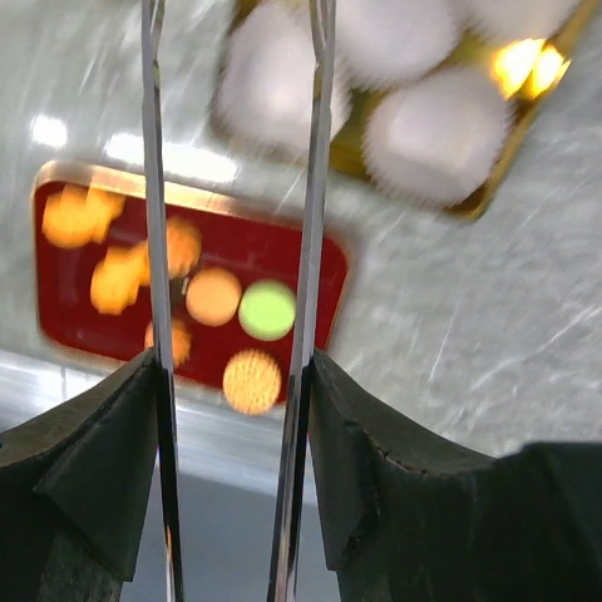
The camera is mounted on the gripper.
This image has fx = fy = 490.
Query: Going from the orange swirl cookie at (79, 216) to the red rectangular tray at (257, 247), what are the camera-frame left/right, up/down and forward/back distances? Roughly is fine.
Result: 13 centimetres right, 2 centimetres down, 0 centimetres forward
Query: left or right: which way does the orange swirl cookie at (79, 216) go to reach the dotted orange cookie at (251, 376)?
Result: right
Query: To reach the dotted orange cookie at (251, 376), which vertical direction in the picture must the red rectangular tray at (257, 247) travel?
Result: down
